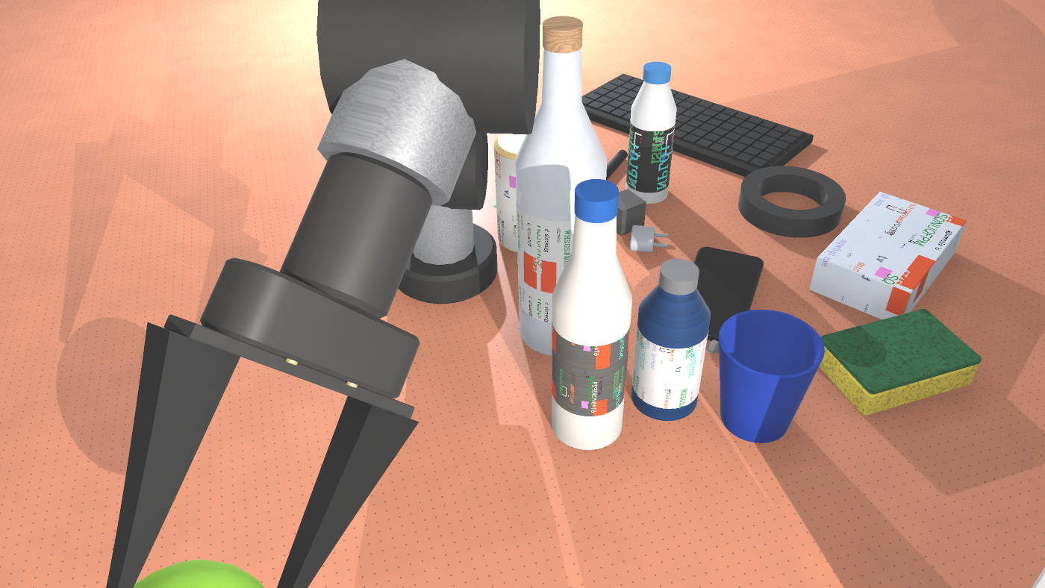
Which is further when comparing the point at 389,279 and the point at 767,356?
the point at 767,356

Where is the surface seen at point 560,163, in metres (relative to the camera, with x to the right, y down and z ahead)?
(0.030, -0.103, 0.666)

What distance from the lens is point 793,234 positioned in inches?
36.49

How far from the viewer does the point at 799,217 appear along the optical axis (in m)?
0.917

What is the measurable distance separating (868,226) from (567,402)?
1.341ft

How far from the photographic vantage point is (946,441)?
69.7 cm

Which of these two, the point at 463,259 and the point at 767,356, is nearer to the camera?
the point at 767,356

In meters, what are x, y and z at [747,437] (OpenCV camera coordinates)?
(0.186, 0.119, 0.697)

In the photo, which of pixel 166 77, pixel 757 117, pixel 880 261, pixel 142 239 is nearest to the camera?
pixel 880 261

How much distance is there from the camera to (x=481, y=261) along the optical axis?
84.5cm

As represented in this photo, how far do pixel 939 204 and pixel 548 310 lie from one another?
523 millimetres

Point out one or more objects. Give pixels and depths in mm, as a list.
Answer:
- bottle [652,135]: 932 mm

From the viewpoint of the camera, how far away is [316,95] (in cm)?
123.3

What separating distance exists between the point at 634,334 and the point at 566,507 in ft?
0.700

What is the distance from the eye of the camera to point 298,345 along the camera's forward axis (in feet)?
1.138

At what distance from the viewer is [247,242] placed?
940 millimetres

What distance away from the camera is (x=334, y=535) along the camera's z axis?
0.392m

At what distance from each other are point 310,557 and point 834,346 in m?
0.520
